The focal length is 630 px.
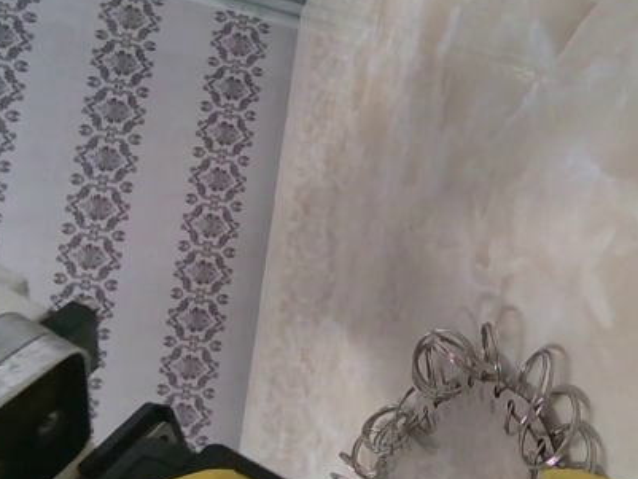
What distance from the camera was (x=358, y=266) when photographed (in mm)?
378

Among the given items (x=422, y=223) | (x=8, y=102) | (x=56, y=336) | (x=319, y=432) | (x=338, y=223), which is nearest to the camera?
(x=56, y=336)

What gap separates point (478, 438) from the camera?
20.5 centimetres

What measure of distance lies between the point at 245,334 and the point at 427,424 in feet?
1.911

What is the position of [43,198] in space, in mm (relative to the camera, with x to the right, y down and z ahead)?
(-321, -48, 774)

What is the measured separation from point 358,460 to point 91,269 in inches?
21.58

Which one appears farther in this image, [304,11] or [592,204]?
[304,11]

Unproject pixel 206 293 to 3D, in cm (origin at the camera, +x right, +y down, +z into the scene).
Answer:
(-14.0, 6.9, 80.6)

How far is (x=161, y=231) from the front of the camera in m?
0.801

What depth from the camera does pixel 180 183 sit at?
0.810m

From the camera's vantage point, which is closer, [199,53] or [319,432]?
[319,432]

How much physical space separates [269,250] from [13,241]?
296mm

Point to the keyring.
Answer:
(490, 457)

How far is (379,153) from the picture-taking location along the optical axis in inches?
14.69

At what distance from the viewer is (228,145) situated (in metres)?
0.825

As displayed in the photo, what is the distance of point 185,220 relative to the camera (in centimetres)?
80.8

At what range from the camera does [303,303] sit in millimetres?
521

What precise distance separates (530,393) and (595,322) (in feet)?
0.114
